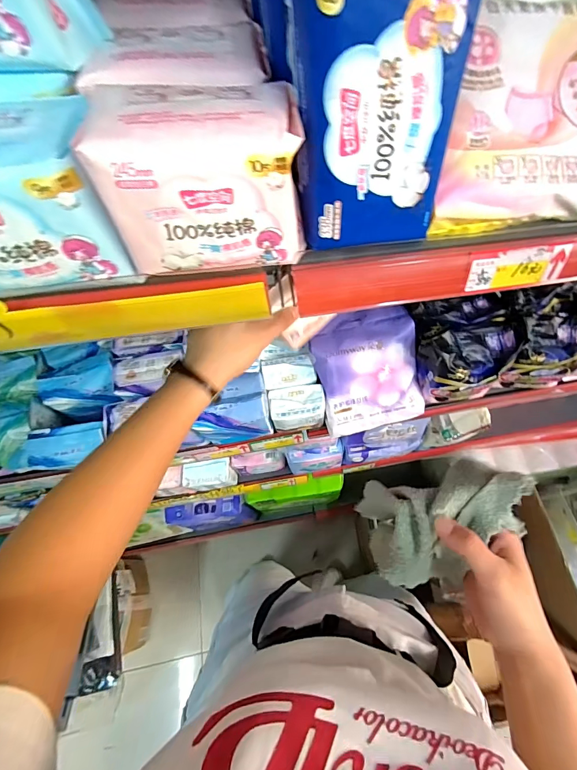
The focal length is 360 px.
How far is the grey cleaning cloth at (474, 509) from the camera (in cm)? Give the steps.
Edge pixels: (363, 490), (534, 489)
Real size ≈ 16.5 cm
Size in the image = sqrt((534 - 363)^2 + (490 - 489)^2) = 171 px
Distance = focal length * real size / size in the image = 360 * 16.5 / 171 = 34.7 cm
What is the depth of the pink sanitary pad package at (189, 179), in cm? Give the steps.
Edge pixels: (73, 141), (303, 141)
Real size ≈ 13.7 cm
Size in the image = 303 - 73 = 230 px
Distance = focal length * real size / size in the image = 360 * 13.7 / 230 = 21.4 cm
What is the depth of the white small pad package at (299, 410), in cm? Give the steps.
Edge pixels: (268, 407), (325, 407)
Real size ≈ 8.8 cm
Size in the image = 325 - 268 = 57 px
Distance = focal length * real size / size in the image = 360 * 8.8 / 57 = 55.6 cm
